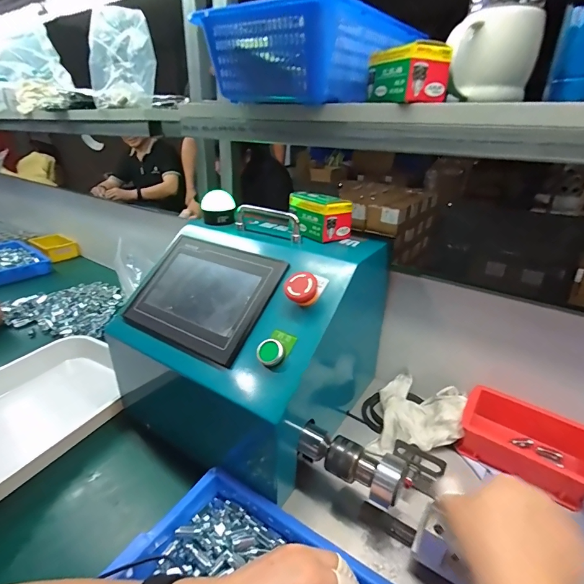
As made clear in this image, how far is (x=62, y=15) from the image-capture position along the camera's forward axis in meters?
1.398

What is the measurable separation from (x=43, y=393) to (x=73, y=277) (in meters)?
0.524

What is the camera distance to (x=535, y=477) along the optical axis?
1.431ft

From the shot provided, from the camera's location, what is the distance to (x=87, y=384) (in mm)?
697

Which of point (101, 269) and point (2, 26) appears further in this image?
point (2, 26)

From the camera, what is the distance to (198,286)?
0.476m

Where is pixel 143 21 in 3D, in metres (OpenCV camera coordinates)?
(-0.295, -0.537, 0.701)

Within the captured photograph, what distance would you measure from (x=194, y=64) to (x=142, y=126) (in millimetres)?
151

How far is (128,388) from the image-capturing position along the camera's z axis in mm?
566

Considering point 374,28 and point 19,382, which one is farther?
point 19,382

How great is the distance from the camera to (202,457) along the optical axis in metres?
0.488

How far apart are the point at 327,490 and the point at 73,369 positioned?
0.543 meters

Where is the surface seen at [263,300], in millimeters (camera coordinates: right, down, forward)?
(-35, 10, 428)

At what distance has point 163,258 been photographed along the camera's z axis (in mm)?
530

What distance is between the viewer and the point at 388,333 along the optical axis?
0.586m

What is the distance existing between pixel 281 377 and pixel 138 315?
0.236 meters

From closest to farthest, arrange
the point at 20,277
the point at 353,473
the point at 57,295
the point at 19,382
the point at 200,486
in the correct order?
the point at 353,473, the point at 200,486, the point at 19,382, the point at 57,295, the point at 20,277

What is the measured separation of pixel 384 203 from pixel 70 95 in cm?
191.4

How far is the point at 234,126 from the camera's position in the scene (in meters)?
0.520

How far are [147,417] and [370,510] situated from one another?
0.363 meters

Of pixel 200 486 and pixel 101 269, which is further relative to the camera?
pixel 101 269

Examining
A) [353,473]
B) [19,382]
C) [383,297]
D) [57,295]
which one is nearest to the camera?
[353,473]

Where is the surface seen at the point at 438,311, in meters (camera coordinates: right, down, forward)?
(0.229, 0.031, 0.552)
